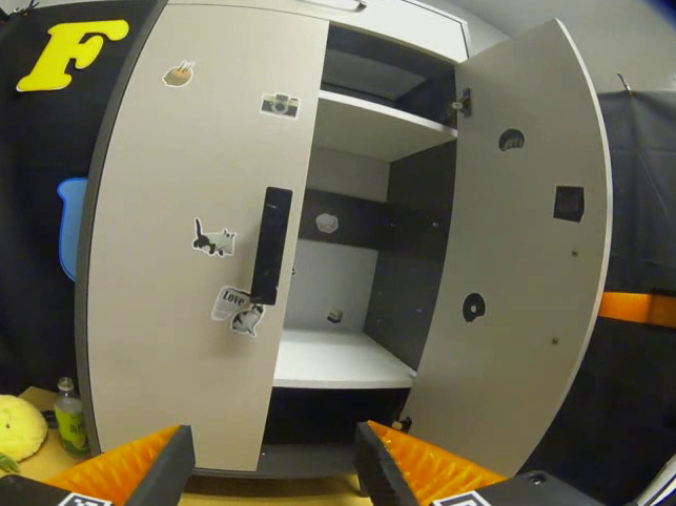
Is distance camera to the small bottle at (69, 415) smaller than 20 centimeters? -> no
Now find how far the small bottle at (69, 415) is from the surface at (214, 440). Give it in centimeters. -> ~29.9 centimeters
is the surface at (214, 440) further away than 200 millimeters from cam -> yes
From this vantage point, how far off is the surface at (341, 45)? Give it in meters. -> ~0.488 meters
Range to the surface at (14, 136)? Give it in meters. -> ~0.493 meters
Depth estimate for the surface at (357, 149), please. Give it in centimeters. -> ~68.5 centimeters
